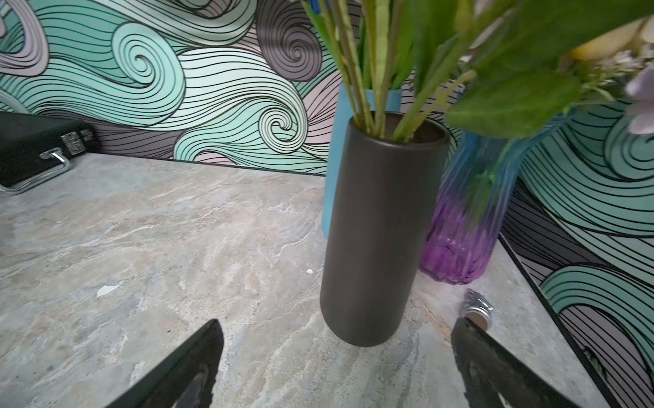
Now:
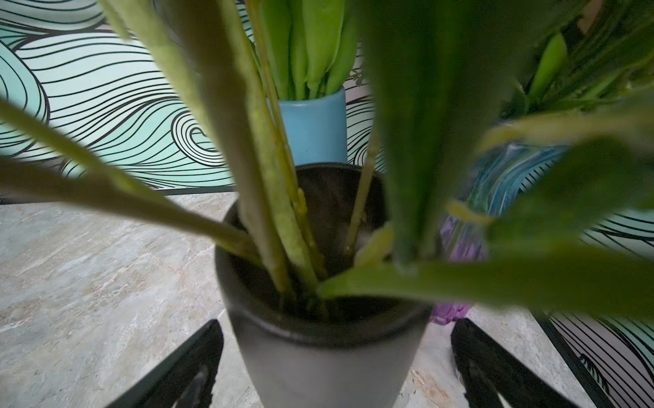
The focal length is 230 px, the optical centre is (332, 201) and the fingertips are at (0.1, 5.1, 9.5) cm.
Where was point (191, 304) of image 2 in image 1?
[262, 237]
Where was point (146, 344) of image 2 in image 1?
[233, 253]
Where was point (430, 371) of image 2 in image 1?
[440, 313]
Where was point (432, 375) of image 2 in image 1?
[442, 316]
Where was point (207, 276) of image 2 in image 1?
[274, 223]
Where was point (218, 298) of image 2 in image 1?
[282, 237]
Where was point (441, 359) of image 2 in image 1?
[451, 309]
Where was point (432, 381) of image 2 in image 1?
[441, 319]
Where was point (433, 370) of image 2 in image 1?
[443, 313]
